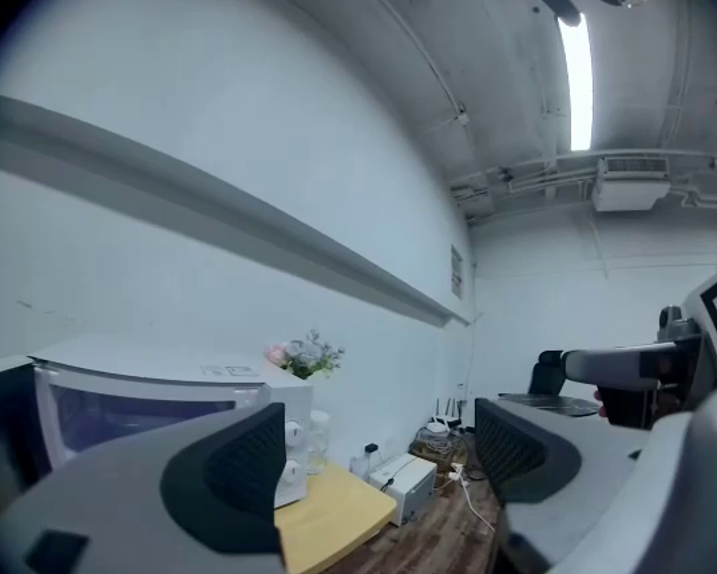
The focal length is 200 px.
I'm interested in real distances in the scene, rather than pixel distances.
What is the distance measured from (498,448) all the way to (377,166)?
1.38 meters

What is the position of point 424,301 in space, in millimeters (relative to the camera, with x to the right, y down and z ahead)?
(550, 118, 1611)

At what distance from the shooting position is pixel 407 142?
1.55 m

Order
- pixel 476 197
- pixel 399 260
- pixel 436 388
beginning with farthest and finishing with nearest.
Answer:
pixel 476 197 → pixel 436 388 → pixel 399 260

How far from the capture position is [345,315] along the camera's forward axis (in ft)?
3.47

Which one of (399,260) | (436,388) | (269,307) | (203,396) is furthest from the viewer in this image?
(436,388)

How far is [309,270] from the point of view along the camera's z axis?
3.065 feet

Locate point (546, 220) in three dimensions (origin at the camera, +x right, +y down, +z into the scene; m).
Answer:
(2.568, -1.009, 2.077)

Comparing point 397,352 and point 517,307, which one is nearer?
point 397,352

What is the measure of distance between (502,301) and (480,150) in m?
1.89

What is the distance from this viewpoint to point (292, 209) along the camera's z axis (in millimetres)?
724

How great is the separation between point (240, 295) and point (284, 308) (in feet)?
0.61

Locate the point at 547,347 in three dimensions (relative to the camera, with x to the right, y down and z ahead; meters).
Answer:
(2.208, 0.667, 1.704)

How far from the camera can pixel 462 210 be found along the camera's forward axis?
104.26 inches

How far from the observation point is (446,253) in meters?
1.87

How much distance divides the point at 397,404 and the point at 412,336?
1.759 feet

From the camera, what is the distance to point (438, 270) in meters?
1.66

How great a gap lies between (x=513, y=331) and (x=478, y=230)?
1604mm

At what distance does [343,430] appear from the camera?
925mm

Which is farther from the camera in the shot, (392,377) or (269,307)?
(392,377)

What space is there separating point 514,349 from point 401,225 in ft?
6.88

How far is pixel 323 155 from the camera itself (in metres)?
0.85

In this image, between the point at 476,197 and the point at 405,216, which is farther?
the point at 476,197
